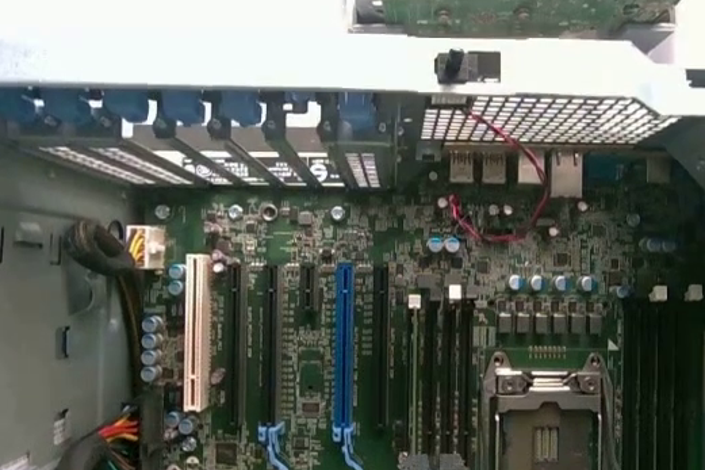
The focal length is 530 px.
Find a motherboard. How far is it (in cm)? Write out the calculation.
Pixel: (340, 336)
Edges: (144, 380), (623, 324)
Apparent span = √((623 - 144)² + (380 - 324)²) = 482 px
True span ≈ 27.4 cm
Distance = focal length × true span / apparent span = 530 × 27.4 / 482 = 30.1 cm
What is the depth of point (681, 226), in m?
0.311
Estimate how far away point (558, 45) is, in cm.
15.9
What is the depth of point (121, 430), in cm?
26.8
